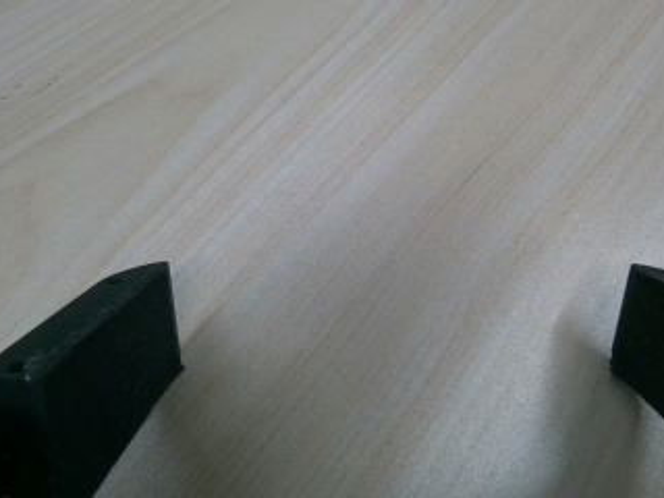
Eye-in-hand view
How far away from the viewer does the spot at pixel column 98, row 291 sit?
0.075 m
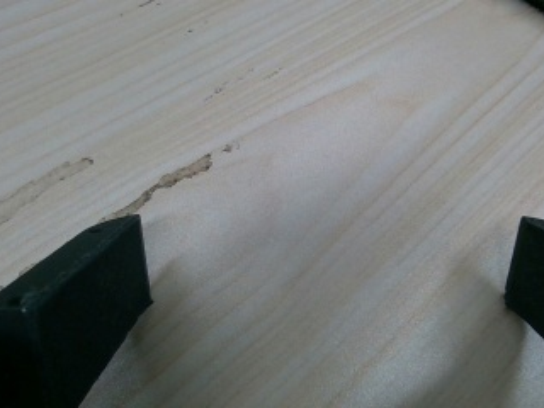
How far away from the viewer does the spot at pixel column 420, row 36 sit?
0.139 m
